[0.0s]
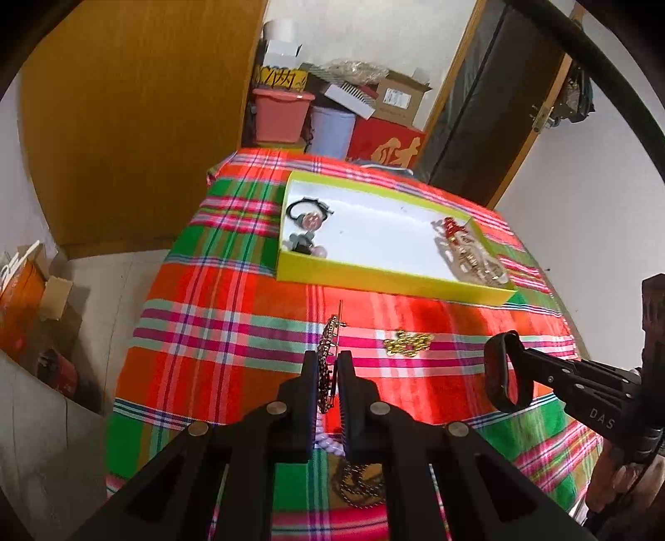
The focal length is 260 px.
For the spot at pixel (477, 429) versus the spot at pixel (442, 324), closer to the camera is the spot at pixel (477, 429).
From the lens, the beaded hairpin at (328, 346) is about 13 cm away.
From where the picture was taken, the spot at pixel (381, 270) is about 21 cm away.
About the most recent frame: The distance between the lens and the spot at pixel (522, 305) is 30 cm.
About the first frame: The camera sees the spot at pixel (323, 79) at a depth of 72 cm.
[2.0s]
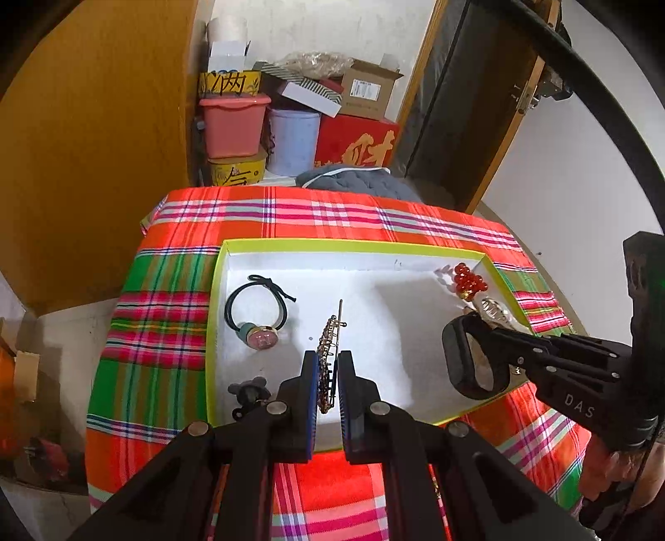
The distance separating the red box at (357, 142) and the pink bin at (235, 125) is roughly 55 cm.
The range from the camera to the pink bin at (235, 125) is 62 cm.
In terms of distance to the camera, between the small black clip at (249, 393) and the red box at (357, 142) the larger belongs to the red box.
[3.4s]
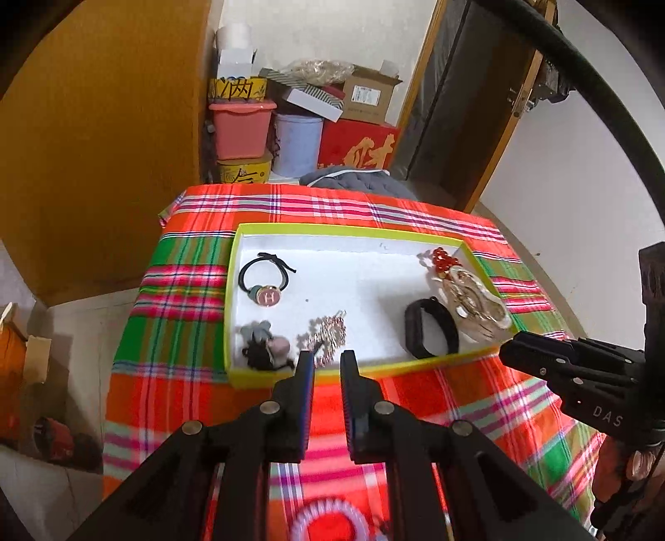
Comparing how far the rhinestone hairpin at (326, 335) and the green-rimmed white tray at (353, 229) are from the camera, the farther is the green-rimmed white tray.
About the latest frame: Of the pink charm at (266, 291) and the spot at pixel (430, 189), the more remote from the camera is the spot at pixel (430, 189).
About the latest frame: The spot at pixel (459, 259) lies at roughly 31 cm from the camera.
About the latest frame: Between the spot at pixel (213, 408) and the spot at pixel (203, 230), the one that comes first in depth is the spot at pixel (213, 408).
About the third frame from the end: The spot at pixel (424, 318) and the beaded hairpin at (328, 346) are 14 cm apart.
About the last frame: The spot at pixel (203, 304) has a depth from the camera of 20 cm.
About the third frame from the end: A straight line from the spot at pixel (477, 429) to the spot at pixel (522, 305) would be 22 cm long.
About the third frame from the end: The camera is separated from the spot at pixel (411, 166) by 120 cm.
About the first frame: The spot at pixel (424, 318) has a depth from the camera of 23 cm.
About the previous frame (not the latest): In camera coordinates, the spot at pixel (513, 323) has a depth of 19 cm.
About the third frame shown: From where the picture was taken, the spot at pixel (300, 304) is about 22 cm away.
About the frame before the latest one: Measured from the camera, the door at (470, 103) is 130 cm away.
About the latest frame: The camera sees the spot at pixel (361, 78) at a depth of 75 cm.
